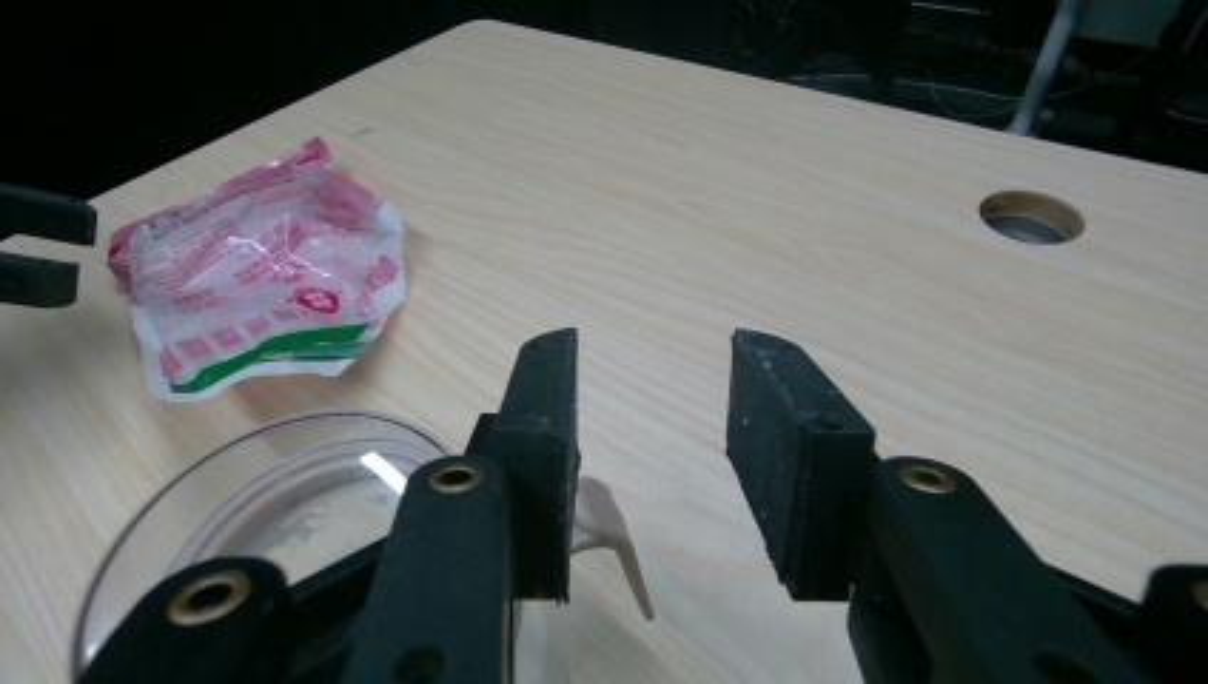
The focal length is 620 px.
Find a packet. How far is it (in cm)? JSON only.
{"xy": [257, 269], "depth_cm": 32.6}
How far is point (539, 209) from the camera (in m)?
0.387
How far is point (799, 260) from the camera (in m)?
0.329
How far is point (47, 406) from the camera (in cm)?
31.4
